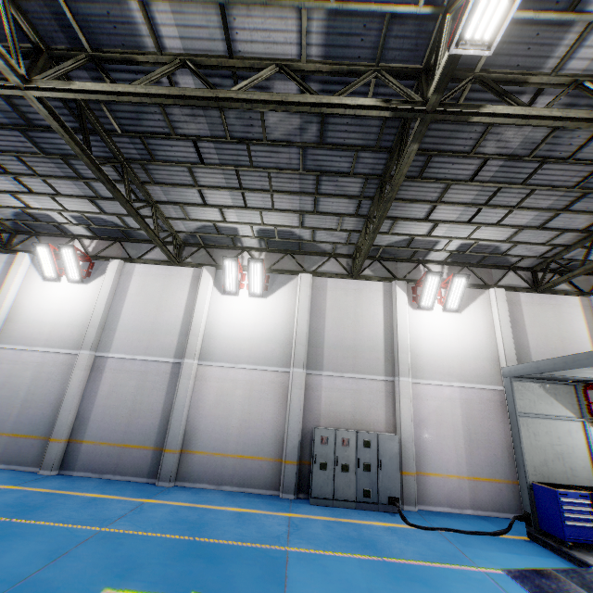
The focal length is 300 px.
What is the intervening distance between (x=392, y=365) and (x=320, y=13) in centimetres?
1022

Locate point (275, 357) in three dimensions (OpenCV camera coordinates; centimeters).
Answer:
(-80, 233, 1138)

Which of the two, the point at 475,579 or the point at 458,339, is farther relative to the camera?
the point at 458,339

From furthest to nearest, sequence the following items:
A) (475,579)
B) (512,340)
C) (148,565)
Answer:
(512,340), (475,579), (148,565)

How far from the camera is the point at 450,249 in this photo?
11.9 meters

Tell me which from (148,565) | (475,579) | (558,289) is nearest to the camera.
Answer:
(148,565)

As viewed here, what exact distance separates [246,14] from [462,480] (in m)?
13.7

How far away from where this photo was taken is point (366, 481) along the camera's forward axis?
369 inches

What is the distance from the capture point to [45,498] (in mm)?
7859

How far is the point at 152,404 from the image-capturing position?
1080cm

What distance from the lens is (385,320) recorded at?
11.9 m

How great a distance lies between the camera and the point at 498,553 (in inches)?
272

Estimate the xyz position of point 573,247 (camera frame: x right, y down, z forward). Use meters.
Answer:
(10.02, -1.76, 10.74)

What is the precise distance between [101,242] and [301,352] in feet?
33.3

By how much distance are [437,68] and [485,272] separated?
32.1 ft

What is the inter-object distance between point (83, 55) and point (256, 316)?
8.64m

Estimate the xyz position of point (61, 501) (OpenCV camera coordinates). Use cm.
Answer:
(-610, 533, 770)

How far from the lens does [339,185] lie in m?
8.99

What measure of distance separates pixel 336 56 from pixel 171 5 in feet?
9.93

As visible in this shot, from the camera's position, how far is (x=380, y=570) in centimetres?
572

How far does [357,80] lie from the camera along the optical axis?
18.4 ft

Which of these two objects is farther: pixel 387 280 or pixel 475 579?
pixel 387 280

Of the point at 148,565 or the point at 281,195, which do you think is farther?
the point at 281,195
